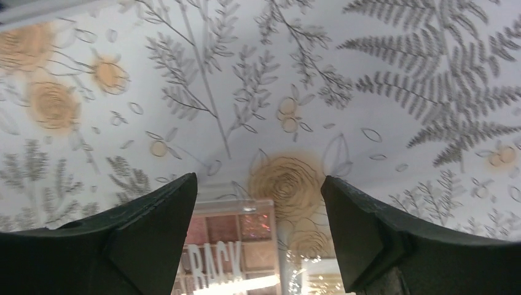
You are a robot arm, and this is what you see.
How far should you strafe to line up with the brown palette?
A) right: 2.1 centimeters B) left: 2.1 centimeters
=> B
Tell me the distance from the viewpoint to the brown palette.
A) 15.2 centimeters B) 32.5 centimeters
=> A
